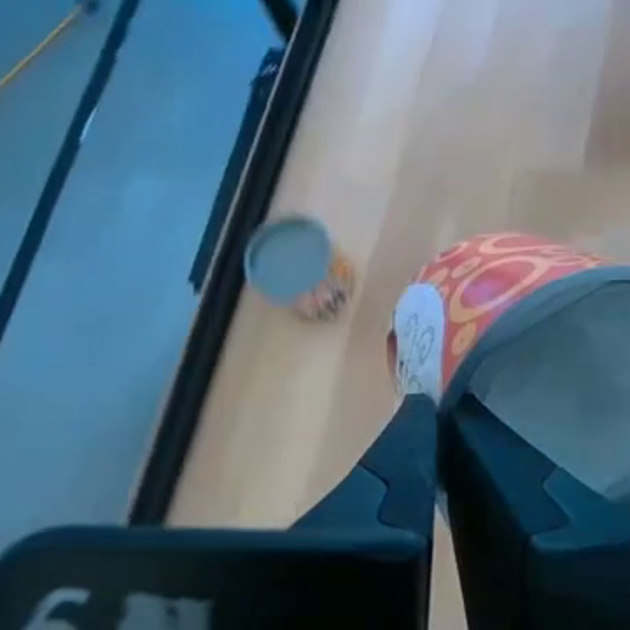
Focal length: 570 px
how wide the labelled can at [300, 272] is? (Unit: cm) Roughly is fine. Looks like 8 cm.
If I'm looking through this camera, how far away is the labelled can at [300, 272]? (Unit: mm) Roughly 393 mm.
